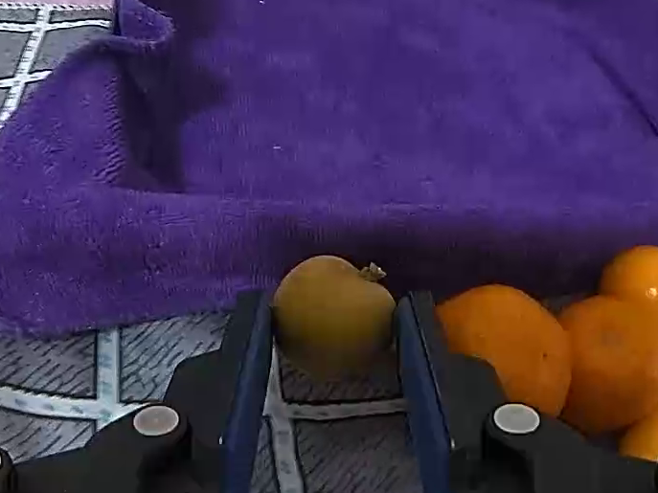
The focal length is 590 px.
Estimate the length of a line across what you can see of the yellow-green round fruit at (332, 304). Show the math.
Physical size ≈ 2.5 cm
Edge pixels: (320, 257), (350, 370)
Size in pixels = sqrt((350 - 320)^2 + (370 - 257)^2) = 117 px
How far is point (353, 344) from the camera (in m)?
0.113
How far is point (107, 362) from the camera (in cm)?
13.4
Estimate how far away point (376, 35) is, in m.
0.265
